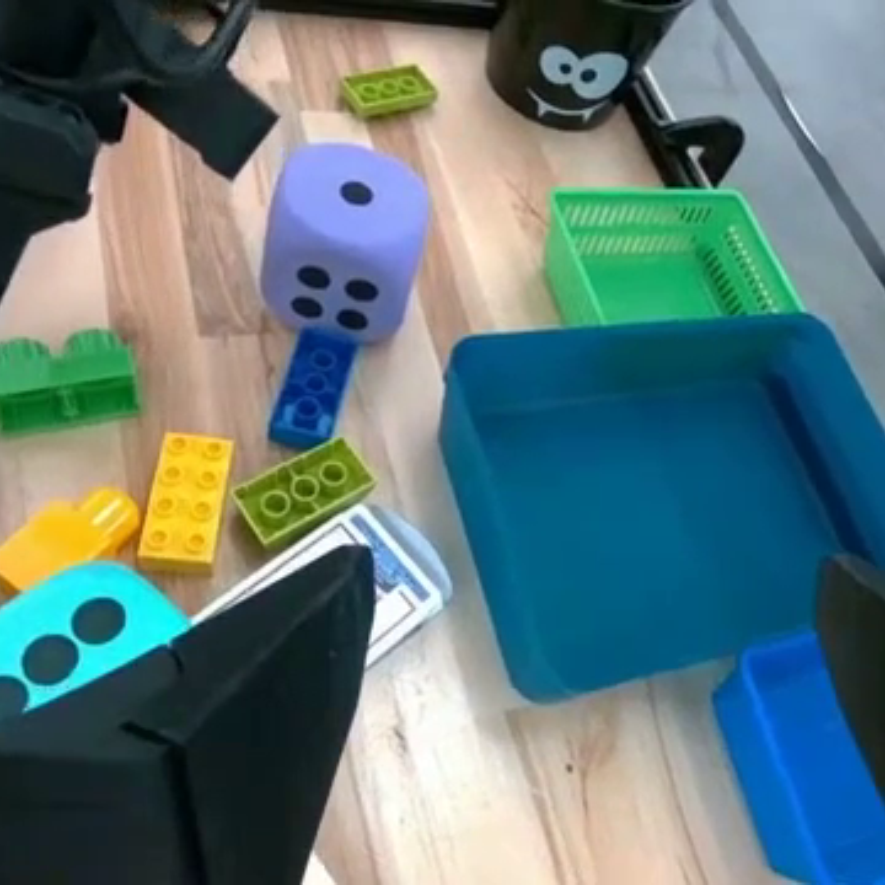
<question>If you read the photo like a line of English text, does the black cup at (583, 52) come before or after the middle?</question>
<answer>after</answer>
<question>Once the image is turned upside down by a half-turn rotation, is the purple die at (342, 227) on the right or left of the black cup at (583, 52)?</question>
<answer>right</answer>
